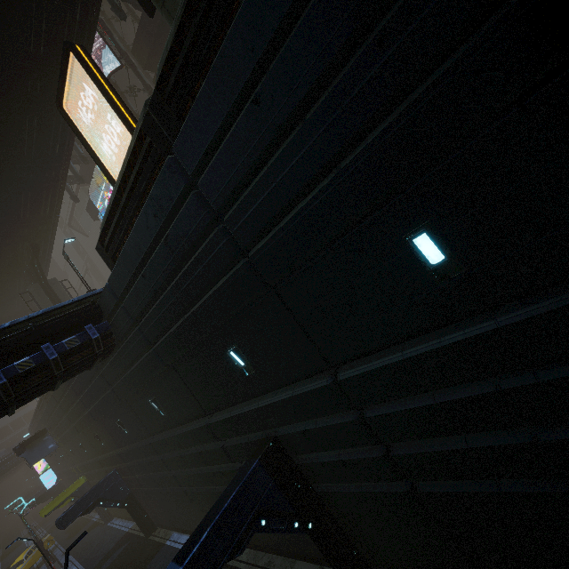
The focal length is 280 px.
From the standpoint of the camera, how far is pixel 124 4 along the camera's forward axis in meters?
23.8

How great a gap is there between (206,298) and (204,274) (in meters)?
0.68

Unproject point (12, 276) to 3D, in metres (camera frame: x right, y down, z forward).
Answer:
(-24.20, -0.75, 25.34)

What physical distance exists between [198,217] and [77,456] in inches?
1243

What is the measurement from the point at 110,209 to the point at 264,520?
9.64m

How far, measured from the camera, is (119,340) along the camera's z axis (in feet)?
36.7

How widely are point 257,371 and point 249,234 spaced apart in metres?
3.81

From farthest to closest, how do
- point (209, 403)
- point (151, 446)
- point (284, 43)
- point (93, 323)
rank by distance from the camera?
1. point (151, 446)
2. point (93, 323)
3. point (209, 403)
4. point (284, 43)

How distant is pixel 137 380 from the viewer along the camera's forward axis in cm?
1166

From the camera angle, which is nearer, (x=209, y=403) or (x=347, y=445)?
(x=347, y=445)

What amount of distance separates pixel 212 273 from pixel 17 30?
48.2 feet

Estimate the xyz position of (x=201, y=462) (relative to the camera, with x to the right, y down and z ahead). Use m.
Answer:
(-3.29, 7.06, 11.27)

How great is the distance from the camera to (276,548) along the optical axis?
11.1 metres

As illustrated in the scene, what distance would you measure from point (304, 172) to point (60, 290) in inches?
1165

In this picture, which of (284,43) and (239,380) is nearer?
(284,43)

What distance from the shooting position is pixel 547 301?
369 centimetres

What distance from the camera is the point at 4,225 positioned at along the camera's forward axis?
20.0 meters

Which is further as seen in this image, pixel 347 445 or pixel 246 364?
pixel 246 364

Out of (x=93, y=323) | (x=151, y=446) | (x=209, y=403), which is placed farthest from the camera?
(x=151, y=446)

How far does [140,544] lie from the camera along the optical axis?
18766 millimetres

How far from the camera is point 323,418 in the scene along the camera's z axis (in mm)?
6852

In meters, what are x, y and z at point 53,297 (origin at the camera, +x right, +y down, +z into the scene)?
(-20.07, 1.12, 24.75)

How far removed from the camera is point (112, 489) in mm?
18609
